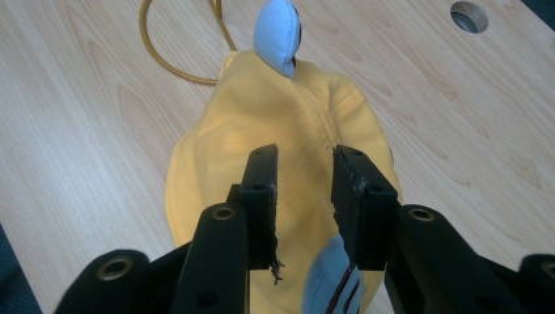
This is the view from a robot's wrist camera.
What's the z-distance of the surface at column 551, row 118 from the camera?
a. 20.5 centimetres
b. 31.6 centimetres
b.
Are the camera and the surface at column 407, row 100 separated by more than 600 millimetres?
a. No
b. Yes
a.
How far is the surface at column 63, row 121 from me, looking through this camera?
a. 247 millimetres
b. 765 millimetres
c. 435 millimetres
a.
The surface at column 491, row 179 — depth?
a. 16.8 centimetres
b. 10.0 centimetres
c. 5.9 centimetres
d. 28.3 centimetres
d.
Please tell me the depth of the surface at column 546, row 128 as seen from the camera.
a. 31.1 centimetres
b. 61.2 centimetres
a.
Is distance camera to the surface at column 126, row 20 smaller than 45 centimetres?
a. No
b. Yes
b.
